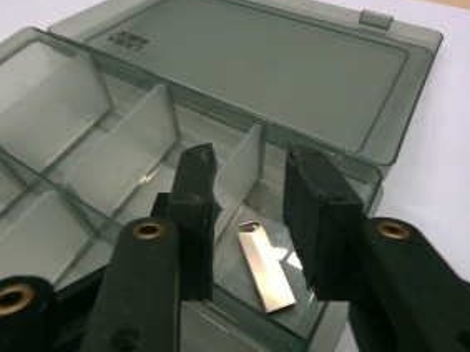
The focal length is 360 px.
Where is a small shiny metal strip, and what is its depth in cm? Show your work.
Location: (266, 271)
Endpoints: (249, 223), (281, 307)
Apparent span = √((281 − 249)² + (307 − 223)²) = 90 px
Actual span ≈ 3.6 cm
Distance from the camera = focal length × actual span ÷ apparent span = 360 × 3.6 ÷ 90 = 14.4 cm
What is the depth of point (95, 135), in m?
0.200
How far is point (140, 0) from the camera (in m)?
0.261
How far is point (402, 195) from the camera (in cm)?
16.7
